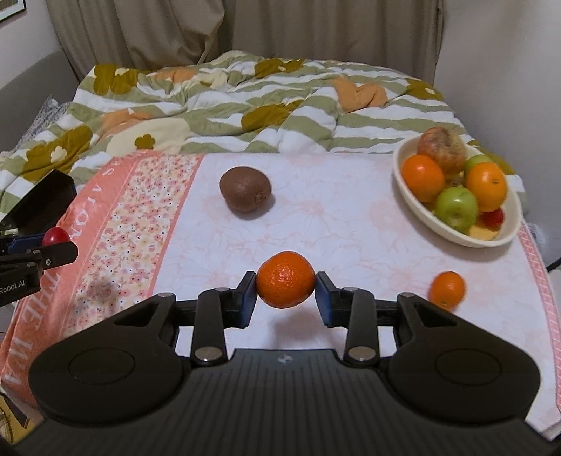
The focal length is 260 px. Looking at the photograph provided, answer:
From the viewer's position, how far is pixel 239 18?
1.02m

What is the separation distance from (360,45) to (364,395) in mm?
1516

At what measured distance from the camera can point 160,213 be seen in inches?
11.70

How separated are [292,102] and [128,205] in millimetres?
672

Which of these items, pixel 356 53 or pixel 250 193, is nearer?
pixel 250 193

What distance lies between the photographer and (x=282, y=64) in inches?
42.36

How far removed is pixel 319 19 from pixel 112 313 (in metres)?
1.42

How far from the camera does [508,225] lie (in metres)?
0.25

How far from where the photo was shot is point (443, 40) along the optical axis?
89.0cm

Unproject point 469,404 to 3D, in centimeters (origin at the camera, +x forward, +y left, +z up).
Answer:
(3.2, -3.7, -3.8)

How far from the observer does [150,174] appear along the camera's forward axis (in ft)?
1.14

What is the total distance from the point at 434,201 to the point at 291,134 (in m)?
0.43

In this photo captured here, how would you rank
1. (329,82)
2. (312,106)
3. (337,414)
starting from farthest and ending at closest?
1. (329,82)
2. (312,106)
3. (337,414)

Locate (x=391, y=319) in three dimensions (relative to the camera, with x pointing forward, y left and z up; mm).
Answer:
(89, -41, -39)

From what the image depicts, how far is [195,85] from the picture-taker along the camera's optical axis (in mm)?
839

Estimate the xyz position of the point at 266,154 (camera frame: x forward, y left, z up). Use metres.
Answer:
(0.362, 0.024, 0.088)

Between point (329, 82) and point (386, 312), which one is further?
point (329, 82)

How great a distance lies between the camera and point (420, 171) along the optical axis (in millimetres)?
261

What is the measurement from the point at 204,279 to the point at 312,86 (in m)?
0.87

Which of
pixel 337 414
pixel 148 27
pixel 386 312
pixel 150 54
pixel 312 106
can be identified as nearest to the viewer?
pixel 337 414

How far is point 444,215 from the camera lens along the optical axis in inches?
9.44

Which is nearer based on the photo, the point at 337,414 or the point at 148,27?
the point at 337,414

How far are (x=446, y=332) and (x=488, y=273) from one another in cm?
25.4
